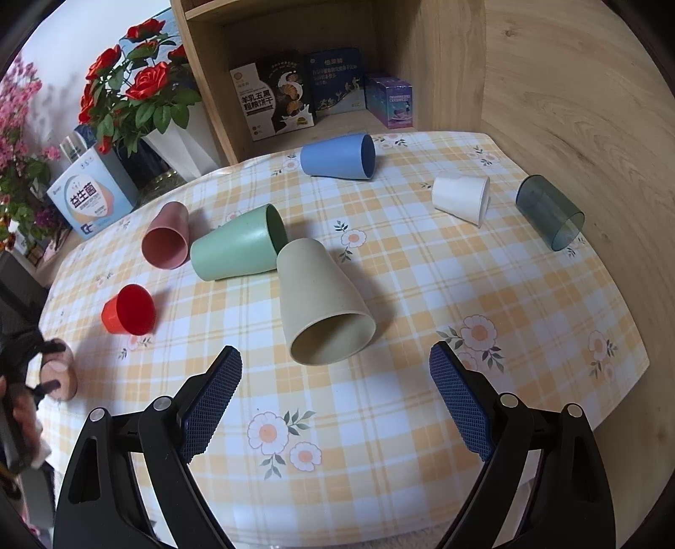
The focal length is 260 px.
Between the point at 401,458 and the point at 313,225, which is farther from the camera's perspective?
the point at 313,225

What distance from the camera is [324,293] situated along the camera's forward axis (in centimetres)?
19.2

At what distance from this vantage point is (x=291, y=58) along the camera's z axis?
17.94 inches

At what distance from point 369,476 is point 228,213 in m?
0.398

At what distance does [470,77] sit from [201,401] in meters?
0.629

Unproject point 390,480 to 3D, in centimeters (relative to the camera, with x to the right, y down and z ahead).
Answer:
(4.6, 15.8, 15.8)

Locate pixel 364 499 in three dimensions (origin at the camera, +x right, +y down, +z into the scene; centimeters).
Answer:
(2.5, 17.3, 15.1)

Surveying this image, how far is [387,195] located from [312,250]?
17.8cm

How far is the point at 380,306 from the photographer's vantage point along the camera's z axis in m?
0.254

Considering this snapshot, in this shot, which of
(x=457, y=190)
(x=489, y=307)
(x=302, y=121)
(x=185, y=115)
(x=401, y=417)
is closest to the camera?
(x=401, y=417)

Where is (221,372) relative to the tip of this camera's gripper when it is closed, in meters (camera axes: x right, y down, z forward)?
(-0.045, 0.000, -0.038)

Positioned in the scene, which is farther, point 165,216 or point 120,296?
point 165,216

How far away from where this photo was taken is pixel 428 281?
0.262 m

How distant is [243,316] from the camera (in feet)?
0.882

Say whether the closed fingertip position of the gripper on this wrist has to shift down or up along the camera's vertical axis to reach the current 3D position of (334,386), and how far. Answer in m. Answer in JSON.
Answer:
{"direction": "down", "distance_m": 0.055}

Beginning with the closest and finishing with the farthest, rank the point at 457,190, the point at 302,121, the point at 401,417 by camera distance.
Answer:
the point at 401,417 < the point at 457,190 < the point at 302,121

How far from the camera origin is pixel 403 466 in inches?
6.46

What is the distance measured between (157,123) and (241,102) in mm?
301

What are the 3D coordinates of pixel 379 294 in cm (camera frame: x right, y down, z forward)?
(4.7, 1.4, 26.2)

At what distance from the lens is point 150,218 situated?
445 mm

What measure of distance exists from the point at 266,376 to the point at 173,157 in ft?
1.562

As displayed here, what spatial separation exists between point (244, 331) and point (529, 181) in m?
0.408

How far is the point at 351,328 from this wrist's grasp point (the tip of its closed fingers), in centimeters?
10.1

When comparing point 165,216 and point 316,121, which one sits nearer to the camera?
point 165,216

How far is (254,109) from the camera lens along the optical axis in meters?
0.543

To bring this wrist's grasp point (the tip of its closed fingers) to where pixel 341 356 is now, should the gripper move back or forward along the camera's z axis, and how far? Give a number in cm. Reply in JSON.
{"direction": "forward", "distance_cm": 9.7}

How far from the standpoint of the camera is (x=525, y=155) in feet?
1.149
